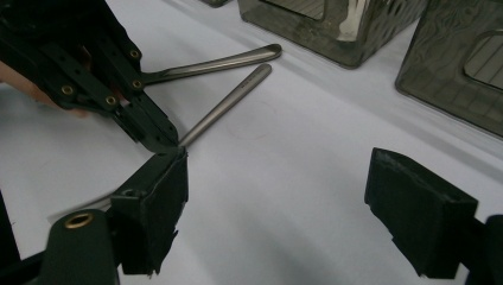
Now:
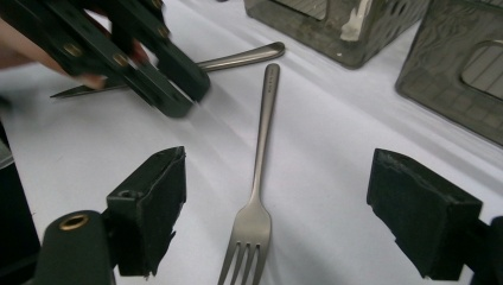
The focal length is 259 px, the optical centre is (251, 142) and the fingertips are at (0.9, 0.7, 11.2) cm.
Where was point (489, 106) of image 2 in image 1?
[492, 98]
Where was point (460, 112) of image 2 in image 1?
[463, 107]
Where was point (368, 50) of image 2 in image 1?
[366, 50]
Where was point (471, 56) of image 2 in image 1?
[474, 47]
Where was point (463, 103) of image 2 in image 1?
[465, 98]
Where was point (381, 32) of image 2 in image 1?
[378, 32]
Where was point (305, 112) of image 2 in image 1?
[305, 111]
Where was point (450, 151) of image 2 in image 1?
[455, 146]
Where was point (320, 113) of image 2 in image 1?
[320, 112]
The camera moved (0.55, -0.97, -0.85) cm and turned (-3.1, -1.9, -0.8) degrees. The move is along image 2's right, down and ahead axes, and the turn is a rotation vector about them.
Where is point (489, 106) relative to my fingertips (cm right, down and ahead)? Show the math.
Same point in image 1: (492, 98)
Lens distortion: small
Corrected for the turn = (492, 98) rotated by (3.1, 1.9, 0.8) degrees = (512, 85)
Shift in x = 512 - 489 = 23 px
Pixels from centre = 512 - 251 = 261 px
Depth = (focal length * move right - pixels from centre * move ahead) / shift = (259 * 0.55 - 261 * (-0.85)) / 23 = (142.45 - (-221.85)) / 23 = 364.3 / 23 = 15.8 cm
Right of the camera ≈ 14.7 cm
Down from the camera ≈ -2.2 cm
From the fingertips = (right, down, depth) - fingertips = (14.7, -2.2, 15.8) - (0.9, 0.7, 11.2) = (13.8, -2.9, 4.6) cm
If I closed now, would that point be between the fingertips? no
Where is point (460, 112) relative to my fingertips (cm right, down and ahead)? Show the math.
Same point in image 1: (463, 107)
Lens distortion: small
Corrected for the turn = (463, 107) rotated by (3.1, 1.9, 0.8) degrees = (480, 95)
Shift in x = 480 - 460 = 20 px
Pixels from centre = 480 - 251 = 229 px
Depth = (focal length * move right - pixels from centre * move ahead) / shift = (259 * 0.55 - 229 * (-0.85)) / 20 = (142.45 - (-194.65)) / 20 = 337.1 / 20 = 16.9 cm
Right of the camera ≈ 13.8 cm
Down from the camera ≈ -2.0 cm
From the fingertips = (right, down, depth) - fingertips = (13.8, -2.0, 16.9) - (0.9, 0.7, 11.2) = (12.9, -2.7, 5.7) cm
If I closed now, would that point be between the fingertips? no
